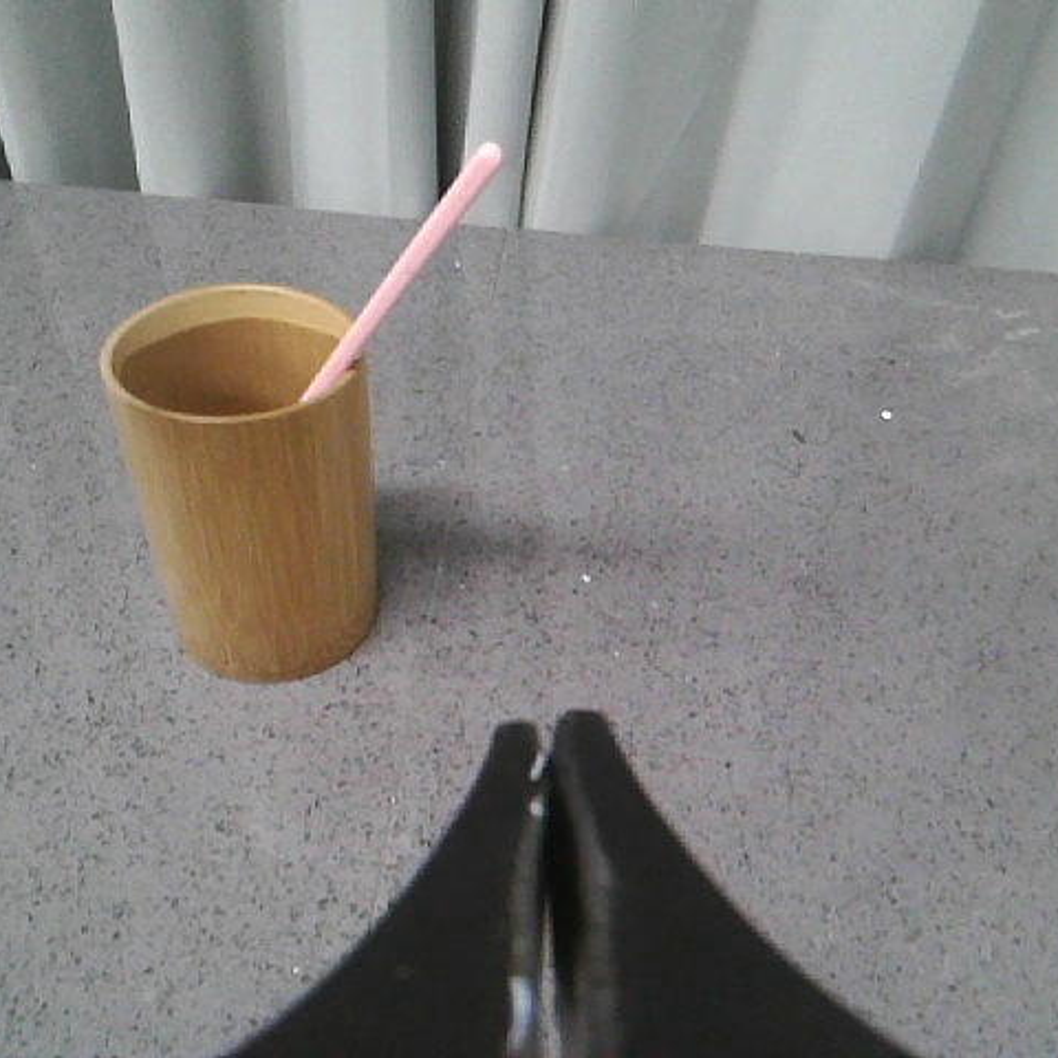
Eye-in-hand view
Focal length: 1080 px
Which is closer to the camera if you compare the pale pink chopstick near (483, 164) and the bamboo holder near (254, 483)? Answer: The pale pink chopstick
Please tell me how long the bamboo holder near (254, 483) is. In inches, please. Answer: 5.8 in
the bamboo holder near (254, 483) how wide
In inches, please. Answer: 3.0 in
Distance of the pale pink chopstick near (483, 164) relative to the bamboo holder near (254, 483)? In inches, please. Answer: 4.9 in
